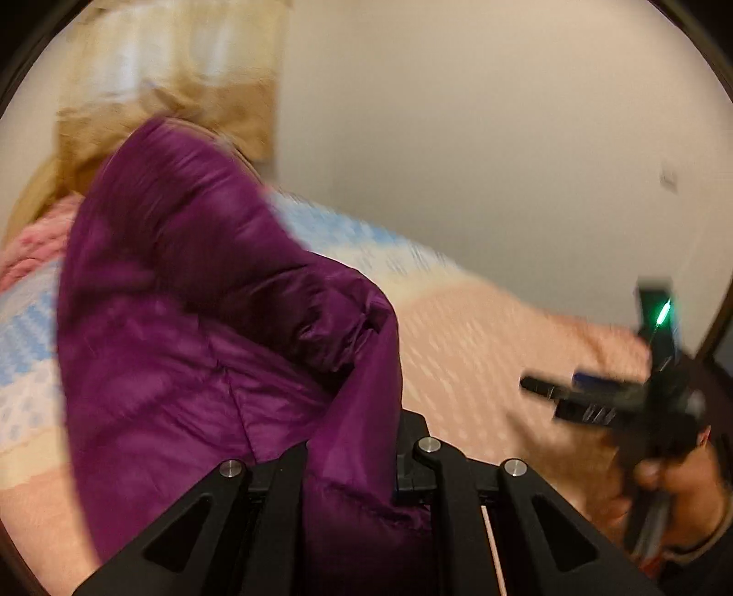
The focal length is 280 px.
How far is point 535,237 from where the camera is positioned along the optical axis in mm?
1082

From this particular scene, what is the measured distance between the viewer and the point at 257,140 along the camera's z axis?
1.380 meters

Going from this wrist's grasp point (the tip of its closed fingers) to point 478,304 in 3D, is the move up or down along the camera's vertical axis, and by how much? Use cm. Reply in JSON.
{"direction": "up", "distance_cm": 5.3}

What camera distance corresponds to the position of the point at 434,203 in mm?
1338

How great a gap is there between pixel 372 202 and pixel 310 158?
568mm

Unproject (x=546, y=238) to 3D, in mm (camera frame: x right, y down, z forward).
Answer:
(793, -343, 1049)

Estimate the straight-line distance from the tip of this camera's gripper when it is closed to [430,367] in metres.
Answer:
0.214

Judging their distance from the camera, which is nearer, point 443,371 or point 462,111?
point 443,371

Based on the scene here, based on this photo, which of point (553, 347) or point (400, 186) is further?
point (400, 186)

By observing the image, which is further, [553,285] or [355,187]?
[355,187]

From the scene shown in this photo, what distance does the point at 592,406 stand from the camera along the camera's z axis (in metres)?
0.144

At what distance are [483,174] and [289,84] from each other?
131.0cm

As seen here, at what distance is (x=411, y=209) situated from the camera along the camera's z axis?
1.452 meters

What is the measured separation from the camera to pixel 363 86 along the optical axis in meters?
1.210

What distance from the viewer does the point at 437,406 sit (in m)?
0.280

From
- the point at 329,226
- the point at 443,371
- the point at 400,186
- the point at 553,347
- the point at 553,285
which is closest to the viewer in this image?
the point at 443,371

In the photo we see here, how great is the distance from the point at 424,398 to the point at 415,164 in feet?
4.386

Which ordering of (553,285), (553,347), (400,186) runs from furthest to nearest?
1. (400,186)
2. (553,285)
3. (553,347)

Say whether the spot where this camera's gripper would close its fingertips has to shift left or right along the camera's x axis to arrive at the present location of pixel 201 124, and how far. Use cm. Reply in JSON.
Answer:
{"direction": "left", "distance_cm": 96.9}

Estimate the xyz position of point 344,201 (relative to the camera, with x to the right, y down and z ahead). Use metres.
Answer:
(-0.168, -0.745, 1.754)

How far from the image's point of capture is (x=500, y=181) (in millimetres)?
1065

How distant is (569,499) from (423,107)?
149.8cm

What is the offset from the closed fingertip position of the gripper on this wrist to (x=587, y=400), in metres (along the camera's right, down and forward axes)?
(0.153, 0.025, 0.017)

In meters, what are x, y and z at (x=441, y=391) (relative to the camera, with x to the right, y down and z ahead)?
(0.080, 0.085, 0.299)

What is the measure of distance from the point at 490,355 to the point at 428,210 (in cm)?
120.0

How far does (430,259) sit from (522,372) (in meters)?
0.371

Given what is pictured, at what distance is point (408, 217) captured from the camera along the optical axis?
1.495 meters
